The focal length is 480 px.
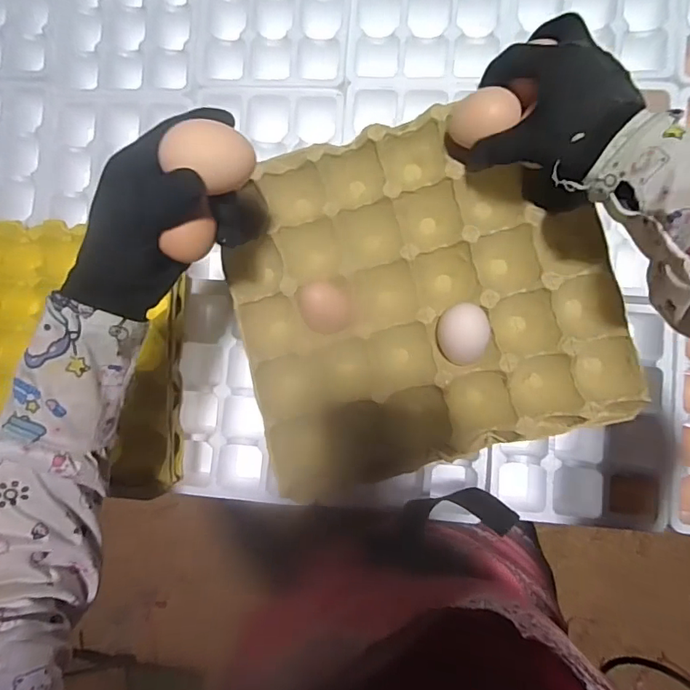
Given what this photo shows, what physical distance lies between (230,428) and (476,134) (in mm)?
401

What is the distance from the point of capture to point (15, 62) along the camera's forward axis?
2.018 ft

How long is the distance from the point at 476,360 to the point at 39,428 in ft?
0.985

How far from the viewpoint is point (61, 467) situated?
291 millimetres

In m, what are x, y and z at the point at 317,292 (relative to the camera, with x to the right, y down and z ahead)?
(-0.021, -0.041, 0.369)

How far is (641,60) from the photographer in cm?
54.4

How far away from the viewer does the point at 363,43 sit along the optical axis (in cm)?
57.0

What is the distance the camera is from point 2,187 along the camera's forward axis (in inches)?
23.96

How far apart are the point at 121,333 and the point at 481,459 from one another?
39.2cm

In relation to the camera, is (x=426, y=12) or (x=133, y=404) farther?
(x=426, y=12)

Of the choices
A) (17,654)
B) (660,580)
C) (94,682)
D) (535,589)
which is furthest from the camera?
(94,682)

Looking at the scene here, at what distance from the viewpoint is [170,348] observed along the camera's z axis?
50.8 centimetres

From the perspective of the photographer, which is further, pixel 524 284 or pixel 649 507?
pixel 649 507

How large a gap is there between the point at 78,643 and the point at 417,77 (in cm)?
184.5

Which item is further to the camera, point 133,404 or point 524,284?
point 133,404

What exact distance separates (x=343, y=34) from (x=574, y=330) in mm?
441

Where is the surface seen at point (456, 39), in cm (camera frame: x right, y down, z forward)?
(13.3, -36.5, 56.9)

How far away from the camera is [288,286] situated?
37.8 centimetres

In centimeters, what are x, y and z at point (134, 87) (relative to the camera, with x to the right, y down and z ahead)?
(-26.1, -32.0, 59.2)

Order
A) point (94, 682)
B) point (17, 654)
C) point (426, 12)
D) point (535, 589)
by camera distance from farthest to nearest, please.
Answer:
1. point (94, 682)
2. point (426, 12)
3. point (535, 589)
4. point (17, 654)

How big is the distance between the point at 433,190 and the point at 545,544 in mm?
1309

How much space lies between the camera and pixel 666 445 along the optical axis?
1.663 ft

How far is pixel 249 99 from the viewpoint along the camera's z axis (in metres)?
0.574
